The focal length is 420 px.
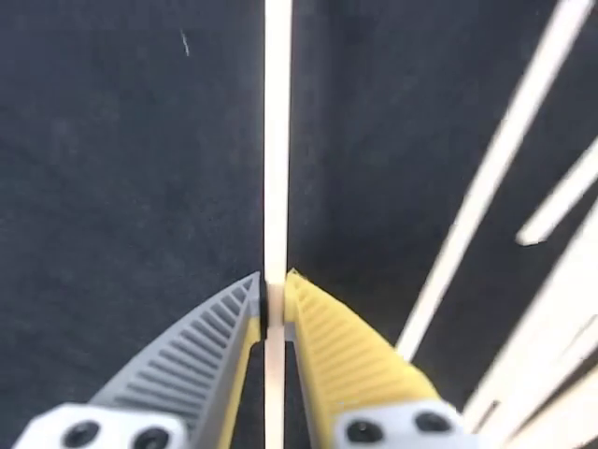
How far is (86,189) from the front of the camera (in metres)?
0.141

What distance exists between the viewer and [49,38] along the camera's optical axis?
5.00 inches

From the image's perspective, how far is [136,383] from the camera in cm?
8.6

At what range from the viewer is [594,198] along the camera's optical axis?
0.145 m

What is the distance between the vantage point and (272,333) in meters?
0.132

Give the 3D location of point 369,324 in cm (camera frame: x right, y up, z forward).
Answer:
(3.0, -3.9, 15.7)

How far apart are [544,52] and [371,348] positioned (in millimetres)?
106

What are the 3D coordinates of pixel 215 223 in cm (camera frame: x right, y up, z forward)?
(-2.5, -0.1, 14.5)

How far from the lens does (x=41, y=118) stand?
134 mm

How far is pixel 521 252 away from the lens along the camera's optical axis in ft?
0.493

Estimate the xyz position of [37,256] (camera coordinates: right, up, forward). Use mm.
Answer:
(-87, -13, 147)

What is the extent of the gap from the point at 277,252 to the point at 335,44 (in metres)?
0.065

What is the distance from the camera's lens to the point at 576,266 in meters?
0.152

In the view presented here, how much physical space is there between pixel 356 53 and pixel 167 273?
0.096m

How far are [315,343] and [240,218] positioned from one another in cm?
5.8

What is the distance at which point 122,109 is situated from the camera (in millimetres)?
134

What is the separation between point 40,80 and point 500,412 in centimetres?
20.3

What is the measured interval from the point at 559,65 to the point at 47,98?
160 millimetres
